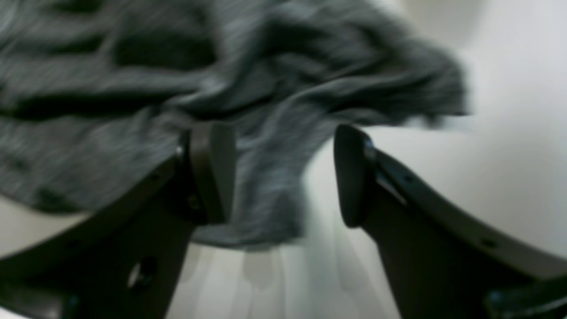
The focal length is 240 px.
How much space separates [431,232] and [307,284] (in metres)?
0.122

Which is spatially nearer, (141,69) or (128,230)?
(128,230)

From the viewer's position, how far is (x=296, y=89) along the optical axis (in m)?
0.180

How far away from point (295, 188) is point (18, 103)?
19.0 centimetres

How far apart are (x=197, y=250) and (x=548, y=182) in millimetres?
278

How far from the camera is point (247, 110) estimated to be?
6.96 inches

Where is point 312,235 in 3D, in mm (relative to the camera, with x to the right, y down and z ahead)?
(19, 51, 167)

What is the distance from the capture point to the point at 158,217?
71mm

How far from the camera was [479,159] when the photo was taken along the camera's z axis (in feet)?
0.622

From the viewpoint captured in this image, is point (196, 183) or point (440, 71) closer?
point (196, 183)

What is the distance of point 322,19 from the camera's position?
0.563ft

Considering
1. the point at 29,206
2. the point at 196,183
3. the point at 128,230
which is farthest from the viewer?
the point at 29,206

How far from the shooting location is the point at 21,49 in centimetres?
16.0

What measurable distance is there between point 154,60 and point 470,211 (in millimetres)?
256

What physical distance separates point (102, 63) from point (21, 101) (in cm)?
5.6

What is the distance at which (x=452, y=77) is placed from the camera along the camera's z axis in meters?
0.191

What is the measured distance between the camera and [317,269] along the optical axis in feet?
0.537

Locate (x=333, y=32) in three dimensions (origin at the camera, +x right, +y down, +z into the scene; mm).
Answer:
(35, -92, 175)

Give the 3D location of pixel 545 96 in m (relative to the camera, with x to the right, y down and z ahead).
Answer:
(0.227, -0.055, 0.207)

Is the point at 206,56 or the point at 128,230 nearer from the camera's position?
the point at 128,230

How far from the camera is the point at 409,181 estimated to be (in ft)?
0.246

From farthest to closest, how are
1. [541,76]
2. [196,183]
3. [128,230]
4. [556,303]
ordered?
1. [541,76]
2. [196,183]
3. [128,230]
4. [556,303]

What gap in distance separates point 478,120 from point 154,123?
0.248 m
